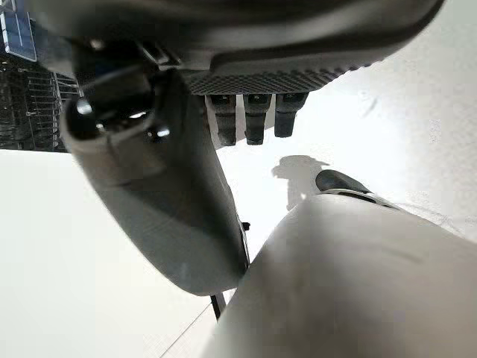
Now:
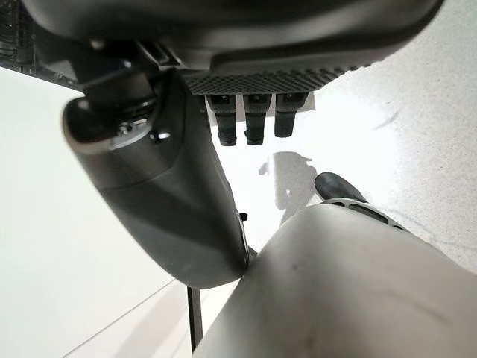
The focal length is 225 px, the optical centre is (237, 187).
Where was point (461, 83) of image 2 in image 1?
[426, 58]
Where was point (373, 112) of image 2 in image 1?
[350, 106]
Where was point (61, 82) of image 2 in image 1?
[59, 149]
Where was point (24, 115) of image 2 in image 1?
[31, 186]
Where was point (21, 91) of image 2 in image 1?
[24, 165]
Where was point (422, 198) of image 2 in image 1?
[422, 173]
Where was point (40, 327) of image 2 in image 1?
out of view
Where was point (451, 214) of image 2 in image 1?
[456, 182]
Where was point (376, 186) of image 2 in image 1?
[373, 173]
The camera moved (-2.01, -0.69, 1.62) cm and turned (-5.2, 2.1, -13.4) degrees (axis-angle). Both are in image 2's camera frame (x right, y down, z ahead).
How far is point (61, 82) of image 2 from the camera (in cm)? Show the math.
Same point in image 1: (59, 149)
Lens distortion: small
Corrected for the turn = (59, 149) rotated by (5.2, -2.1, 13.4) degrees = (57, 82)
Parallax in x = 57 - 61 = -4 px, too small to triangulate
Estimated depth ≈ 40.7 cm
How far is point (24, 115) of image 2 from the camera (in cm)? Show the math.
Same point in image 1: (31, 186)
Lens distortion: small
Corrected for the turn = (31, 186) rotated by (5.2, -2.1, 13.4) degrees = (21, 114)
Parallax in x = 21 - 24 = -3 px, too small to triangulate
Estimated depth ≈ 33.5 cm
